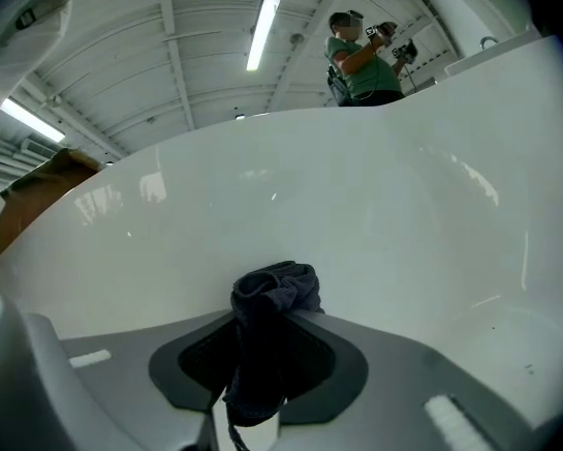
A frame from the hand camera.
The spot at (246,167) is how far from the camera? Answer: 5.5 inches
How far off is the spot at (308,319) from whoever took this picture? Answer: 3.3 inches
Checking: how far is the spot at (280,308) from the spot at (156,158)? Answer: 6.2 inches
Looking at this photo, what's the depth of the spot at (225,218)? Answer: 4.9 inches
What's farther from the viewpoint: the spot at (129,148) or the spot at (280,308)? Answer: The spot at (129,148)
